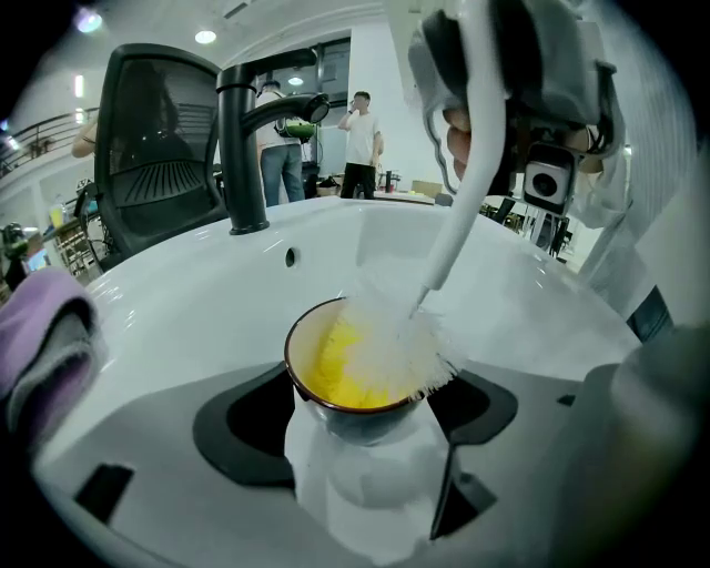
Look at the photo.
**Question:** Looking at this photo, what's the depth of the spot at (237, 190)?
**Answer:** 13.6 cm.

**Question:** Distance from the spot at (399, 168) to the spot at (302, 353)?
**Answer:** 362.2 cm.

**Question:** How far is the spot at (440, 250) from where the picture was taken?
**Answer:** 6.8 cm.

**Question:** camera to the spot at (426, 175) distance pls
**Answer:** 280.8 cm.

